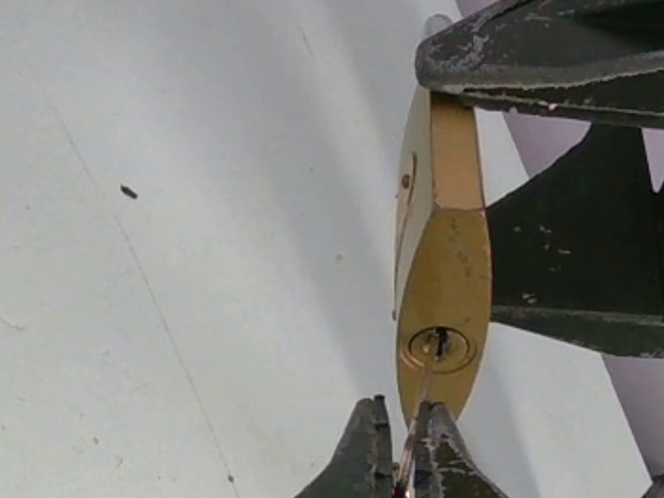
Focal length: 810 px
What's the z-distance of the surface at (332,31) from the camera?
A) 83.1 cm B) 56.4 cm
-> B
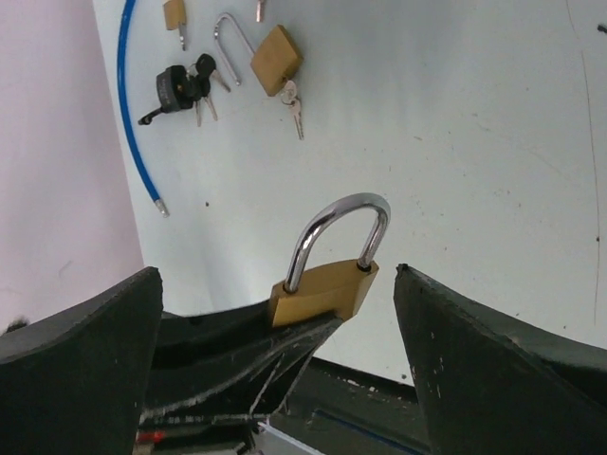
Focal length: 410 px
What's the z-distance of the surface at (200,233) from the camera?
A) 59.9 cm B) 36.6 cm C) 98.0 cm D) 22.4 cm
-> A
